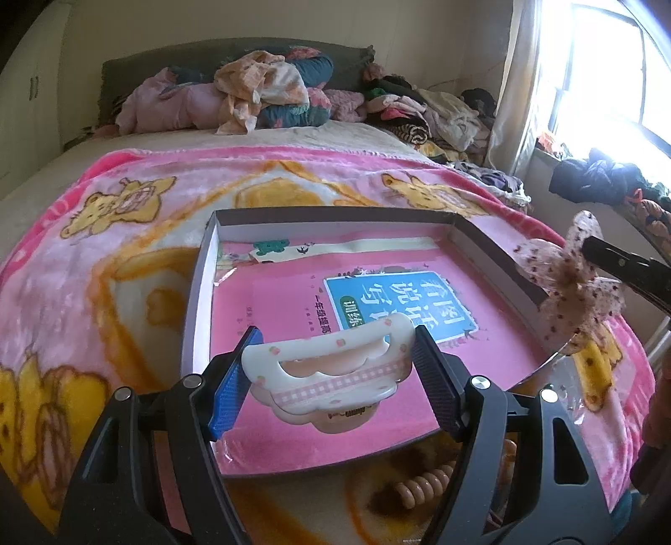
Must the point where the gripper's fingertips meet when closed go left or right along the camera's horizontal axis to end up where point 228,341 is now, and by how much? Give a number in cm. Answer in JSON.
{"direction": "left", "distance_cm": 7.3}

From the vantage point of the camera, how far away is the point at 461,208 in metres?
0.451

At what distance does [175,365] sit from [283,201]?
0.862 feet

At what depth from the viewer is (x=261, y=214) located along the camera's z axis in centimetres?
25.1

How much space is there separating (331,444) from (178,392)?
9.3 centimetres

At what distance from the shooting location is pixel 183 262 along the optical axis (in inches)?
8.48

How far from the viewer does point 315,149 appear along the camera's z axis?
59.3 cm

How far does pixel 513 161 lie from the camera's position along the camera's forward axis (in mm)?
1330

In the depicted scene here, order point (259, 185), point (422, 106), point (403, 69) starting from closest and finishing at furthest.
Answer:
1. point (259, 185)
2. point (422, 106)
3. point (403, 69)

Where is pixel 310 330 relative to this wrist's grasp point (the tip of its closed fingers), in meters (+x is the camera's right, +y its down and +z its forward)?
(-0.018, 0.011, 0.051)

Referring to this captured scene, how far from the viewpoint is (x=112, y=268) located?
0.189 metres

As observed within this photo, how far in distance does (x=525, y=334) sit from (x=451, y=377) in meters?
0.200

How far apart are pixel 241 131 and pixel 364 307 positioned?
890 mm

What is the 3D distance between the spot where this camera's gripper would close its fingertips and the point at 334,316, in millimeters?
64

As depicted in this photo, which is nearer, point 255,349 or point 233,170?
point 255,349

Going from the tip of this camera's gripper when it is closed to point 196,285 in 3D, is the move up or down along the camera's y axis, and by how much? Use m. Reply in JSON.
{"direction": "up", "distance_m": 0.023}

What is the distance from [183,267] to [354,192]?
11.98 inches

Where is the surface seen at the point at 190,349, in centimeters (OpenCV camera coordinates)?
(-7.8, 4.4, 11.9)

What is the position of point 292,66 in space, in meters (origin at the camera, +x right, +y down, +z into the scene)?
(-0.188, -0.880, 0.869)

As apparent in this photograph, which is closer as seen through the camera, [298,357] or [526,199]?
[298,357]

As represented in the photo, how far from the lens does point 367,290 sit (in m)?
0.220

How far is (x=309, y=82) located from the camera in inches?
39.77

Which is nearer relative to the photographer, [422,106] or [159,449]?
[159,449]

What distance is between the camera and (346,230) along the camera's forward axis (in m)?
0.287

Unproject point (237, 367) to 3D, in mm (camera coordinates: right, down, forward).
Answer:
(-36, 37, 86)

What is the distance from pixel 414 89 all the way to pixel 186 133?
5.335 feet

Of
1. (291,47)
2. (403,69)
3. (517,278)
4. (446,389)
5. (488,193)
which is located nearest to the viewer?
(446,389)
